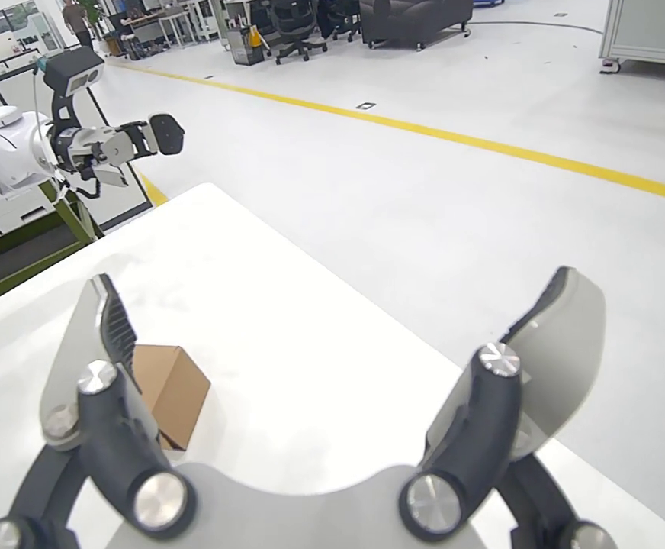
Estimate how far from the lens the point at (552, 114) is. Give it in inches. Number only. 79.4
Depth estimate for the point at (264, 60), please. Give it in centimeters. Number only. 373.1
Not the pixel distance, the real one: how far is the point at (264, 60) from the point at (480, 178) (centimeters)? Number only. 311.7
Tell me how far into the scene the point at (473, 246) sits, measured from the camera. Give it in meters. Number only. 1.394
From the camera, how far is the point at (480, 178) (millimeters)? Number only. 1694
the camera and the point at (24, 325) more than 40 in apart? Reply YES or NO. NO
